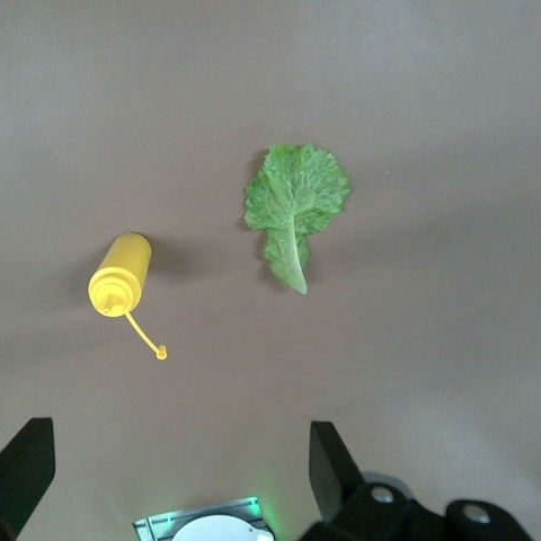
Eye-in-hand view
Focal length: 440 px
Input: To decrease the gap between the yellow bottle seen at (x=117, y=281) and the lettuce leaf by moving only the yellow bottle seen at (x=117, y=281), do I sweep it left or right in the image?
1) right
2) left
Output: 1
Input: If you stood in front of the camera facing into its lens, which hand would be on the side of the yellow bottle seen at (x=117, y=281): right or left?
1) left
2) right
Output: 2
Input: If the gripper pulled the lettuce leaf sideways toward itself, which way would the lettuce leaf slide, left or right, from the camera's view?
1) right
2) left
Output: 2
